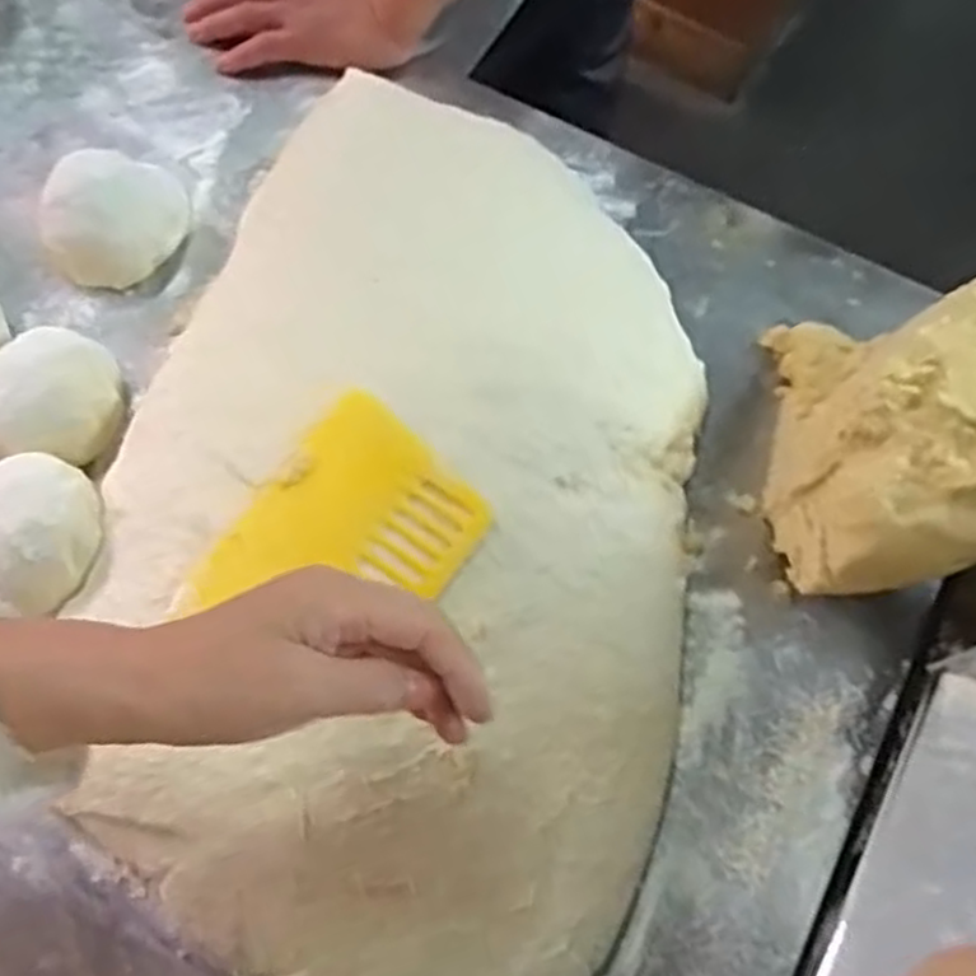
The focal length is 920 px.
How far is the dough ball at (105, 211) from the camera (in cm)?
64.0
